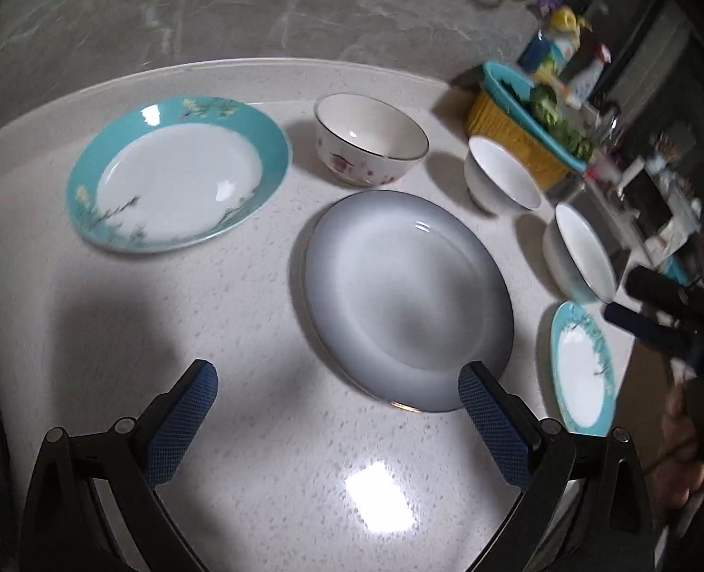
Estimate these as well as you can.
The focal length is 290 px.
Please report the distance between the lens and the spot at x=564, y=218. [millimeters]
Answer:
Approximately 411 mm.
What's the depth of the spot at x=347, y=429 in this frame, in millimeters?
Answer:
I'd estimate 203 mm.
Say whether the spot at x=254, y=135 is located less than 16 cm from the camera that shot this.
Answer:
nope
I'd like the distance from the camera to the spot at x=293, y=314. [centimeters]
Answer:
About 23.3 cm from the camera.
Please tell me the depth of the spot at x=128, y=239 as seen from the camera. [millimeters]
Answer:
It's roughly 196 mm from the lens.
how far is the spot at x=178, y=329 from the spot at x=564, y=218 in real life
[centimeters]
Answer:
56.6 cm
